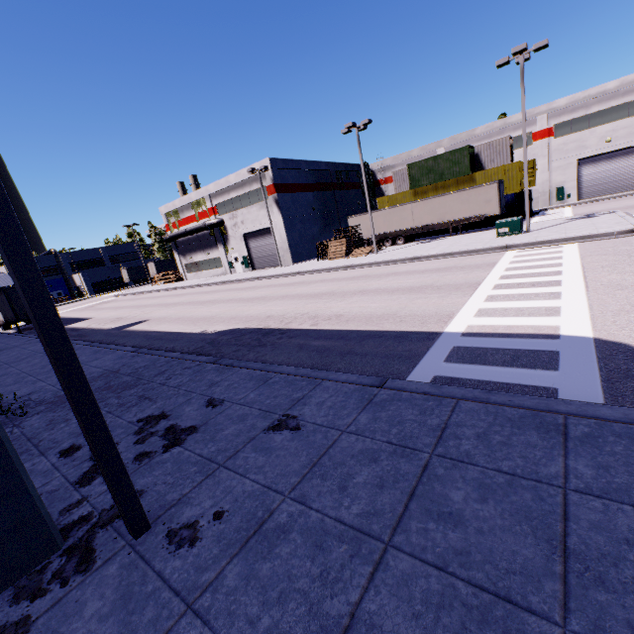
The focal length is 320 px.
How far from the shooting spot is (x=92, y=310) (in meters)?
35.1

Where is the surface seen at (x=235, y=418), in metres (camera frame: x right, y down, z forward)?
(-1.43, 1.77, 5.54)

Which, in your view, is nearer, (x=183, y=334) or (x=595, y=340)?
(x=595, y=340)

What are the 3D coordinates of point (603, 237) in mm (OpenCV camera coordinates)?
(13330, -3707, 14734)

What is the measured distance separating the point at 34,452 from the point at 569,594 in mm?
7950

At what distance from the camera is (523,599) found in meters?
2.26

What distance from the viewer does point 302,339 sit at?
387 inches

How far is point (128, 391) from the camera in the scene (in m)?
7.88

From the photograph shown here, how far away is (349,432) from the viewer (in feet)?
14.8

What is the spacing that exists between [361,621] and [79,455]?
5395 mm

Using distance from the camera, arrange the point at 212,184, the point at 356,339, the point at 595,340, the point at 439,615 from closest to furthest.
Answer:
the point at 439,615, the point at 595,340, the point at 356,339, the point at 212,184

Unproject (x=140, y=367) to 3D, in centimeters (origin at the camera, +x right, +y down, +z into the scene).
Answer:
(-541, 153, 970)

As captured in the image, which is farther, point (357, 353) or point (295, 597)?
point (357, 353)

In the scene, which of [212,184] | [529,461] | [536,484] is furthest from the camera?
[212,184]

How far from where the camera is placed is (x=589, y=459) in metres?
3.25

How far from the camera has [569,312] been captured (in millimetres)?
7543

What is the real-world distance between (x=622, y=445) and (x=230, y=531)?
4215 millimetres

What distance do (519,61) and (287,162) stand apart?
21973 mm

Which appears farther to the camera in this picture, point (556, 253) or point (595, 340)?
point (556, 253)

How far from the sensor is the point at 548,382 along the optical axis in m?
5.07

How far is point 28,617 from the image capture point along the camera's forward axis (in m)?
2.89

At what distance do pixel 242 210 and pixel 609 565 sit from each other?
127 feet

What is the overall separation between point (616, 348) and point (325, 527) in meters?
5.99
